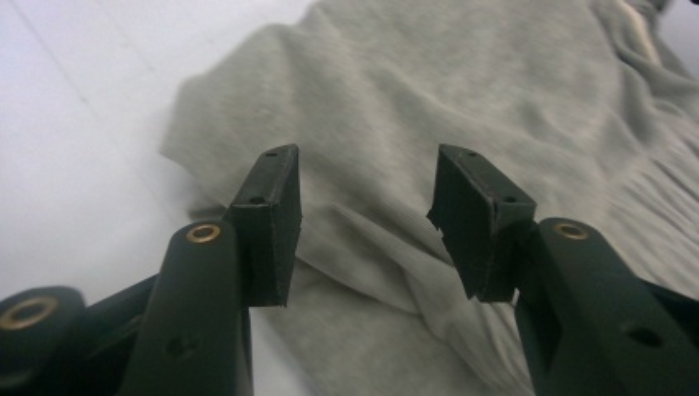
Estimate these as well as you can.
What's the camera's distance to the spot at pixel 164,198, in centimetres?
roughly 14.4 centimetres
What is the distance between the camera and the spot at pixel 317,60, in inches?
roughly 5.2 inches
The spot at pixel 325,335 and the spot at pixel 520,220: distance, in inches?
roughly 3.5 inches
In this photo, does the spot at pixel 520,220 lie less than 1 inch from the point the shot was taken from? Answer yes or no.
no
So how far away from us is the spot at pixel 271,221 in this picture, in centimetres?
roughly 7.3 centimetres
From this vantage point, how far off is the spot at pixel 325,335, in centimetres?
roughly 13.3 centimetres
